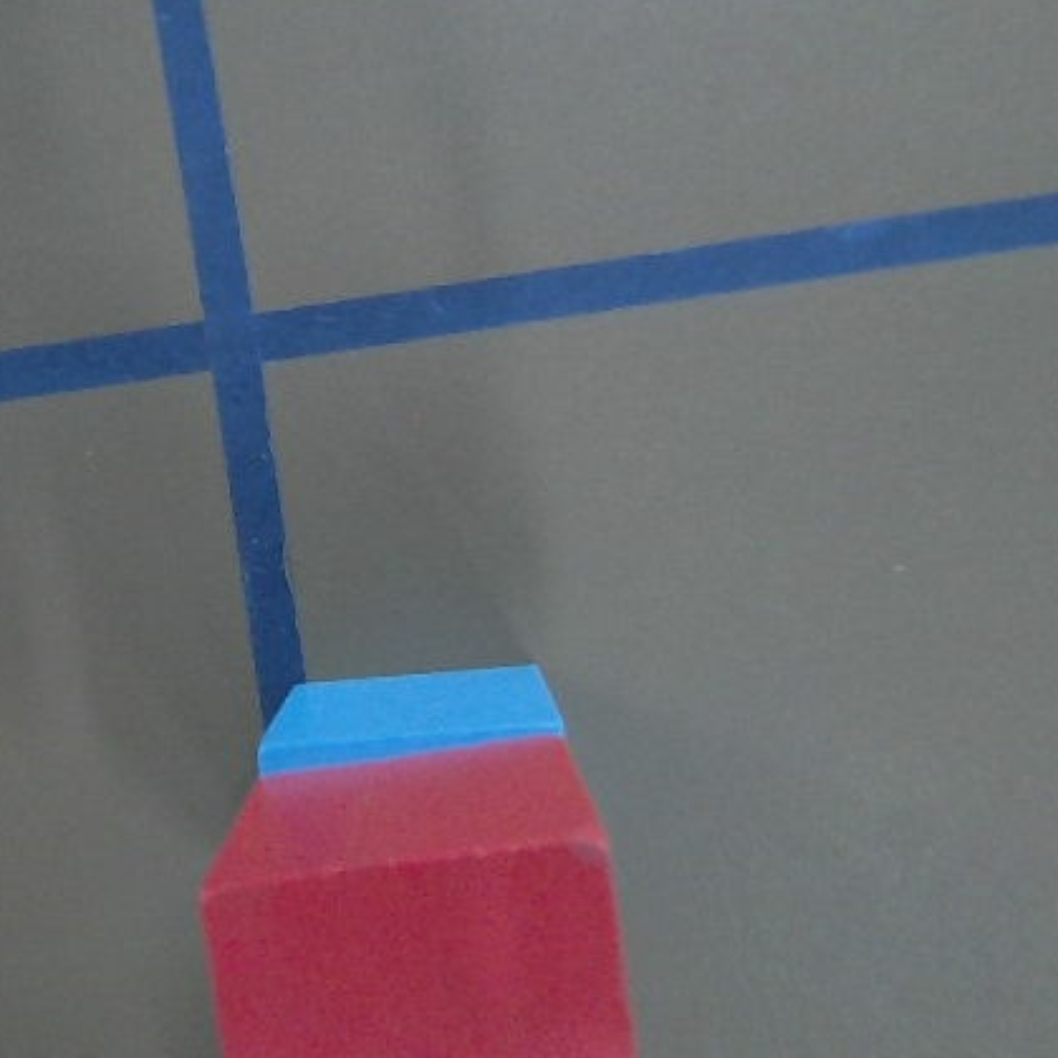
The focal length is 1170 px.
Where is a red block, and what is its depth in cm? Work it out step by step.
Location: (407, 907)
Endpoints: (210, 945), (613, 892)
Size in the image = sqrt((613 - 210)^2 + (945 - 892)^2) = 406 px
Physical size ≈ 5.0 cm
Depth = focal length * physical size / size in the image = 1170 * 5.0 / 406 = 14.4 cm
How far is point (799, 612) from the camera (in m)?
0.24
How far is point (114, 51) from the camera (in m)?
0.24
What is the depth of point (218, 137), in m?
0.24
